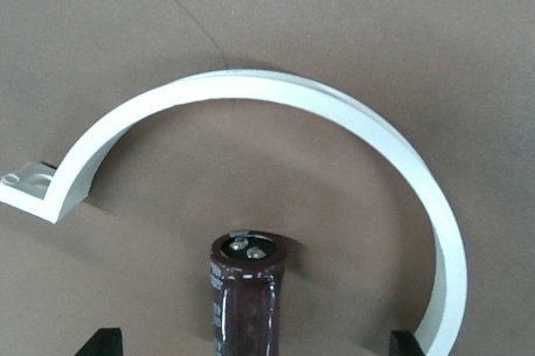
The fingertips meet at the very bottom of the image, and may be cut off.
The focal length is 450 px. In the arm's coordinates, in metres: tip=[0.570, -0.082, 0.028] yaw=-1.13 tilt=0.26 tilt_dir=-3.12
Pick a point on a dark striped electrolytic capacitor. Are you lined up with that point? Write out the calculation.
Dark striped electrolytic capacitor: pixel (248, 259)
Where the gripper would land: (260, 334)
Error right in the picture ~ -0.004 m
Error up in the picture ~ 0.031 m
Picture right, in the arm's axes = (cos(yaw), sin(yaw)) = (cos(-1.13), sin(-1.13)) = (0.427, -0.904)
Picture up, in the arm's axes = (-sin(yaw), cos(yaw)) = (0.904, 0.427)
Move = error right * picture right + error up * picture up = -0.004 * (0.427, -0.904) + 0.031 * (0.904, 0.427) = (0.026, 0.017) m
Target = tip + move = (0.570, -0.082) + (0.026, 0.017) = (0.596, -0.065) m
Distance to move = sqrt(0.026**2 + 0.017**2) = 0.031 m
Lined up (within 0.02 m)? 0.031 >= 0.02, so no
